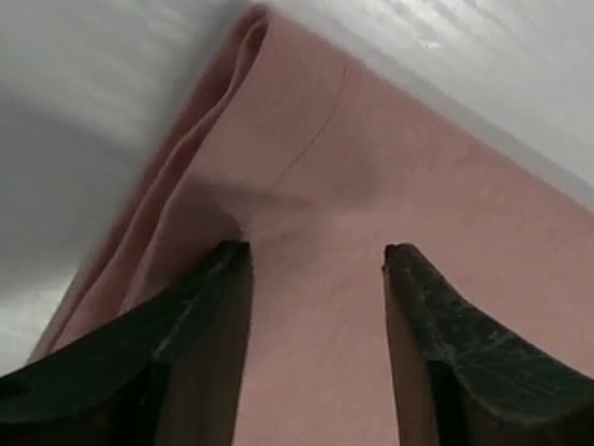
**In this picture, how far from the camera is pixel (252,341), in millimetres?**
166 millimetres.

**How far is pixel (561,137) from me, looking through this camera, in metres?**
I'd estimate 0.184 metres.

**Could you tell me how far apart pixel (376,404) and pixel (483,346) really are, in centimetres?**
It comes to 9.8 centimetres.

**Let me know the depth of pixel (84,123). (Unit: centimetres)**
Its depth is about 13.6 centimetres.

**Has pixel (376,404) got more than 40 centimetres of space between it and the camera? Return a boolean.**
false

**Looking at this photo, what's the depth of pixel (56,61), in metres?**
Roughly 0.129 metres.

